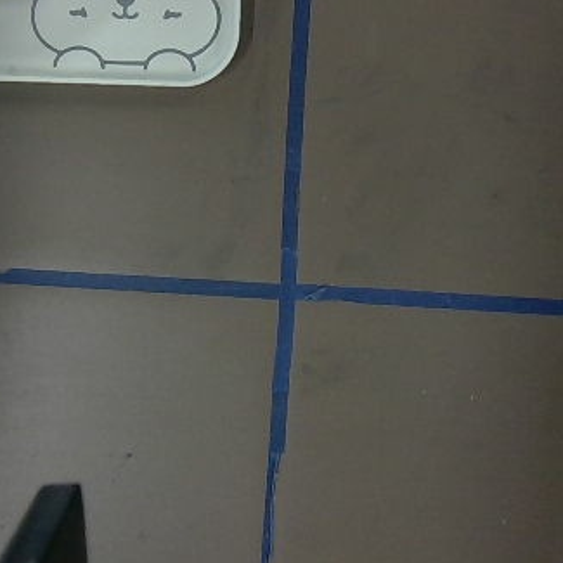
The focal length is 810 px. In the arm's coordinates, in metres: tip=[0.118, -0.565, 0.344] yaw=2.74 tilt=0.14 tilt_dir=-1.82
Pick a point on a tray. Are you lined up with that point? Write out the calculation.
Tray: at (144, 7)
Going straight down, the gripper lands at: (299, 316)
Error right in the image ~ -0.092 m
Error up in the image ~ 0.193 m
Image right, in the arm's axes = (cos(yaw), sin(yaw)) = (cos(2.74), sin(2.74)) = (-0.920, 0.391)
Image up, in the arm's axes = (-sin(yaw), cos(yaw)) = (-0.391, -0.920)
Move = error right * image right + error up * image up = -0.092 * (-0.920, 0.391) + 0.193 * (-0.391, -0.920) = (0.009, -0.214) m
Target = tip + move = (0.118, -0.565) + (0.009, -0.214) = (0.127, -0.779) m
Length of the move = sqrt(0.009**2 + (-0.214)**2) = 0.214 m
Lined up (within 0.02 m)? 0.214 >= 0.02, so no
